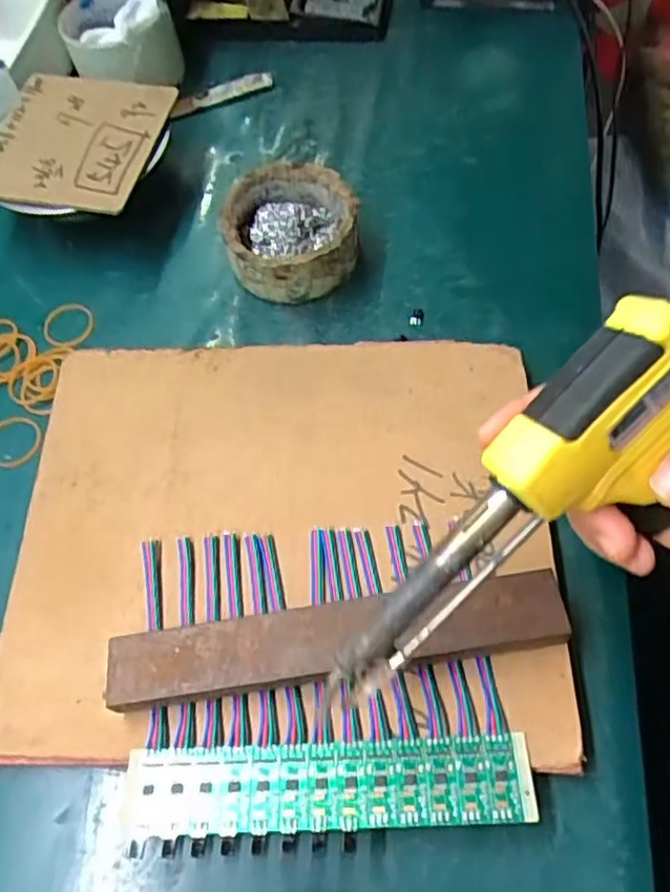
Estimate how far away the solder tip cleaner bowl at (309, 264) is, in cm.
42.3
